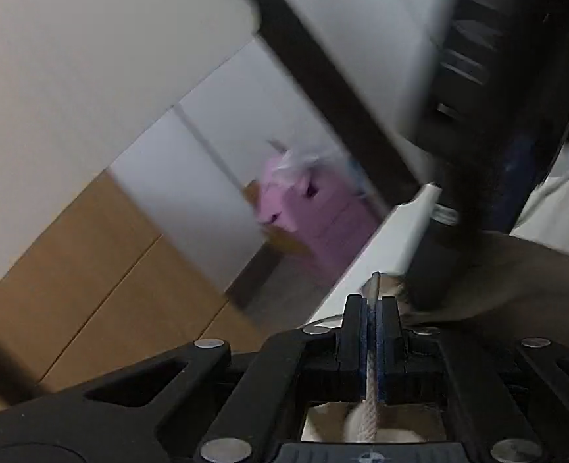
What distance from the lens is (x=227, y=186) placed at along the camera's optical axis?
4.064ft

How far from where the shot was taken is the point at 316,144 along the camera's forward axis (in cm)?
85.3

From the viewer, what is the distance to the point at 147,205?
1.138 metres

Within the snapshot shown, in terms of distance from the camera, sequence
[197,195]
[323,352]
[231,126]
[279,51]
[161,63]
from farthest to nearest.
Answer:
[197,195] > [231,126] > [279,51] > [161,63] > [323,352]

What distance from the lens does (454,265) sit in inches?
5.55

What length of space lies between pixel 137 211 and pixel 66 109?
1.217ft

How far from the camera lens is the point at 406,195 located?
1.335ft

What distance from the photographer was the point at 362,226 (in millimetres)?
894

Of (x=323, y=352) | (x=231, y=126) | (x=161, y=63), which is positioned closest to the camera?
(x=323, y=352)

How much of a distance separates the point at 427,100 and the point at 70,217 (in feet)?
1.930

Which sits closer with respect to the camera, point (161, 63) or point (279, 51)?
point (161, 63)

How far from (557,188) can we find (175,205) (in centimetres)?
98.8

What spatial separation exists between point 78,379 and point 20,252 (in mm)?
387

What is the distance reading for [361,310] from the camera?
0.124 meters

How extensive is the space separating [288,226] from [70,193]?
58.9 centimetres

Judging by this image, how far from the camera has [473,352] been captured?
91 mm

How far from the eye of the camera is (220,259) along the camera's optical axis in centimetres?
124.4

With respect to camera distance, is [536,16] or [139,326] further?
[139,326]

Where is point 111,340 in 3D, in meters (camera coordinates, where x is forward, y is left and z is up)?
(0.634, 0.239, -0.149)

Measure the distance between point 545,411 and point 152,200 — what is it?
1135 millimetres

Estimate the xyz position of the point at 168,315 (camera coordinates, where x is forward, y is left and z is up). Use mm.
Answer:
(683, 166, -119)

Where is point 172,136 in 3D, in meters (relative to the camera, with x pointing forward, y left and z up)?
(1.153, 0.275, 0.223)

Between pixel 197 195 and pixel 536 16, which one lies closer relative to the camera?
pixel 536 16
